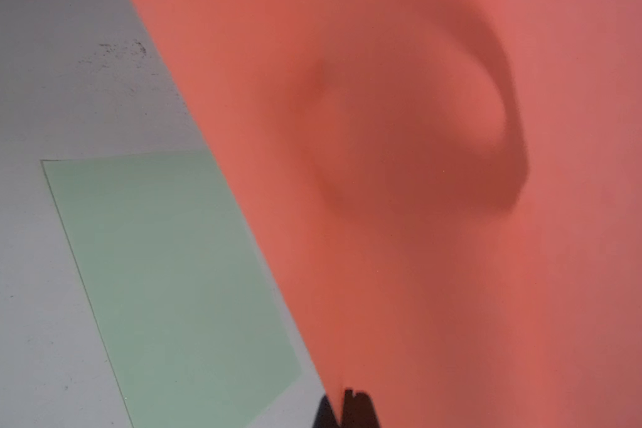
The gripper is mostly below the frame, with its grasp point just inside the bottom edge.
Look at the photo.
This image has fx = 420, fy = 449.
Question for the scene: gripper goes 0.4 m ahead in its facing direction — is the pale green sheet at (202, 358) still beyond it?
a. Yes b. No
b
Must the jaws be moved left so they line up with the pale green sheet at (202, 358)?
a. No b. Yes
b
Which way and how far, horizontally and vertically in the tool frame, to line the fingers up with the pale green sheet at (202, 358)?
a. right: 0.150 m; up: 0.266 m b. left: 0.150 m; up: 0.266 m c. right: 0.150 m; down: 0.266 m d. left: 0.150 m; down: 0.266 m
d
